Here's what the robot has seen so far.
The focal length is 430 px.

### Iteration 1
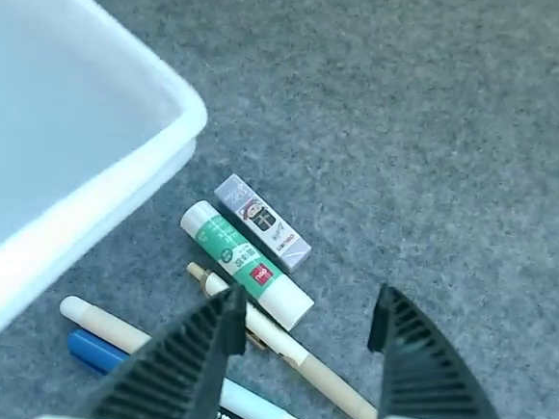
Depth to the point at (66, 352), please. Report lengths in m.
0.226

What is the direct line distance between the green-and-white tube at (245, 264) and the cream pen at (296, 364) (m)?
0.055

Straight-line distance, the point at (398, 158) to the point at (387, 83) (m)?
0.052


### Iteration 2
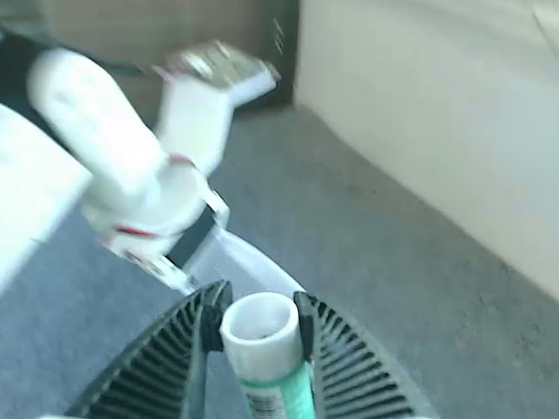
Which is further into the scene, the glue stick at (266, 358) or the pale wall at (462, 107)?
pale wall

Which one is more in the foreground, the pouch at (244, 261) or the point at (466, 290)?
pouch at (244, 261)

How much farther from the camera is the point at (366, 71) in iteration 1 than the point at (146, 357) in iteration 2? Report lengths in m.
0.183

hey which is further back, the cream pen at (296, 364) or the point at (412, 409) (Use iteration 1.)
cream pen at (296, 364)


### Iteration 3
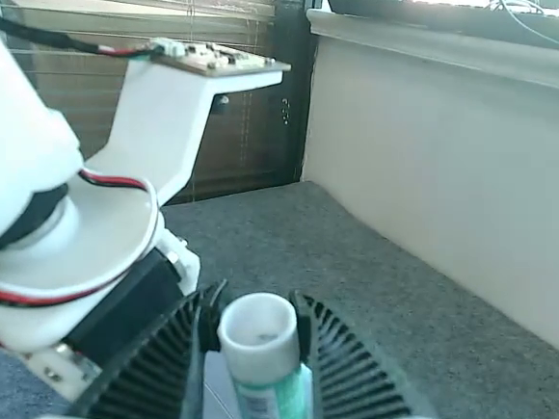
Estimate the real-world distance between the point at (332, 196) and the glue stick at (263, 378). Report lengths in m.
0.615

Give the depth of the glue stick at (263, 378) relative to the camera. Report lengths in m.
0.108

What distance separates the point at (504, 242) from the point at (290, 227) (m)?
0.269


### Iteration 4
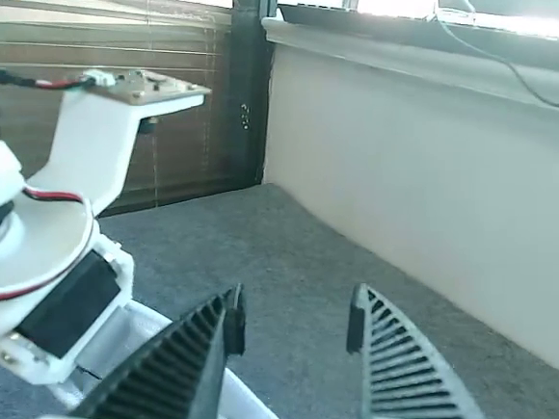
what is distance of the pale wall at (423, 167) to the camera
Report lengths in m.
0.511

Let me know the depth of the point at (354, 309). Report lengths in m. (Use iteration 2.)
0.466


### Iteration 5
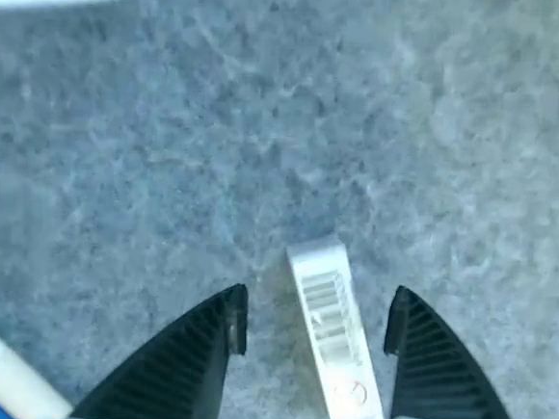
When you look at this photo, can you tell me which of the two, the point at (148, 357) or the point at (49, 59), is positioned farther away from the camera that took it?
point at (49, 59)


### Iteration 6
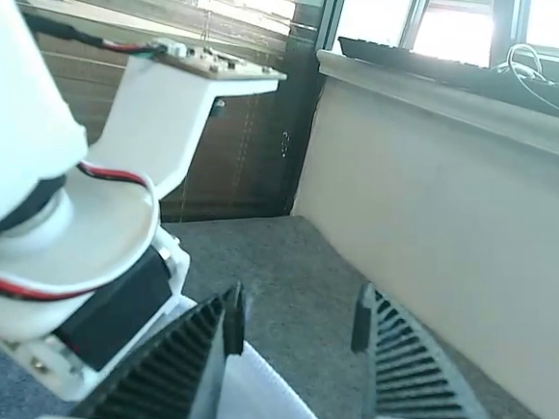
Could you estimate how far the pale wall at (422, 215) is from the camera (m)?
0.534

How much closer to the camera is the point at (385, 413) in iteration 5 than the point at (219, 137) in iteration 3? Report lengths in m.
0.549

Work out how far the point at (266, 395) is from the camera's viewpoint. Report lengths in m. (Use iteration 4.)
0.381

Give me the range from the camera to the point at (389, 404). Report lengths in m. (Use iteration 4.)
0.082

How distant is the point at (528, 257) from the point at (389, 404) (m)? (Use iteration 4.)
0.421

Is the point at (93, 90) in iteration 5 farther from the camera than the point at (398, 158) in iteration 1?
no

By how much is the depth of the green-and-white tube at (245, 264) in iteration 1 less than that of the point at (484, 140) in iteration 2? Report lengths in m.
0.303

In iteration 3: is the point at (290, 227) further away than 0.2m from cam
yes

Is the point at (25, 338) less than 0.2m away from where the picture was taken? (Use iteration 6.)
yes

